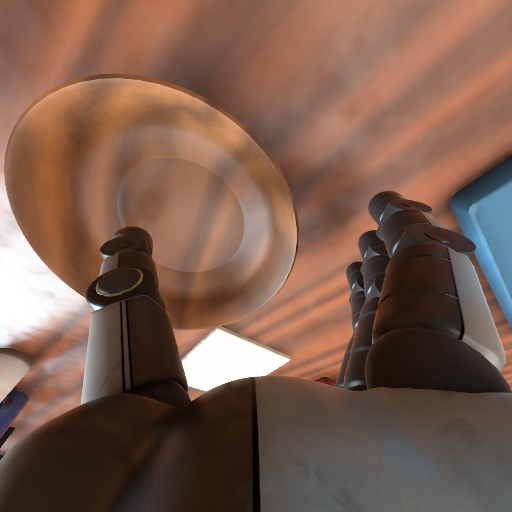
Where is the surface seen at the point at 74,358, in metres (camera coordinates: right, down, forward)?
(-0.296, 0.167, 0.329)

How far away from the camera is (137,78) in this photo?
3.83 inches

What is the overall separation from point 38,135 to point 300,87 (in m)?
0.16

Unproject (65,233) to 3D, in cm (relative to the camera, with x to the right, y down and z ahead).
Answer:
(-15.6, -1.8, 16.5)

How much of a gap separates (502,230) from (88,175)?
379 mm

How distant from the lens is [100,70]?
133mm

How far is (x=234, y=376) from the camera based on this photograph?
35.6 cm

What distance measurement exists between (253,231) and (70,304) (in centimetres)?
25.8

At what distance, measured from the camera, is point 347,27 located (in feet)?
0.41

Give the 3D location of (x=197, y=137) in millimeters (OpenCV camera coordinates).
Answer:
(-41, -83, 141)

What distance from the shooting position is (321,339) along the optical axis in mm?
311

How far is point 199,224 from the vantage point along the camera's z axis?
0.19 meters

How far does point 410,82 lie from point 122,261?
0.719 feet

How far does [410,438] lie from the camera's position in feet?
0.09

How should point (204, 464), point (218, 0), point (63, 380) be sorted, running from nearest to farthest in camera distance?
1. point (204, 464)
2. point (218, 0)
3. point (63, 380)

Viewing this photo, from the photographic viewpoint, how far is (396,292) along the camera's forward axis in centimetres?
6.1

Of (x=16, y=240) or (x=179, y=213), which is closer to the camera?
(x=179, y=213)

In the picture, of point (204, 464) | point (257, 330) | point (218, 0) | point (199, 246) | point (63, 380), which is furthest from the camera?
point (63, 380)

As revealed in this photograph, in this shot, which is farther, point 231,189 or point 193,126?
point 231,189

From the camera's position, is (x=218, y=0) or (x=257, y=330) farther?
(x=257, y=330)

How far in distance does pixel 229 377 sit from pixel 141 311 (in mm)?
336

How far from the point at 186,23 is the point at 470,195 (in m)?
0.24

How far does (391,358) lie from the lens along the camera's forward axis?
1.73 inches
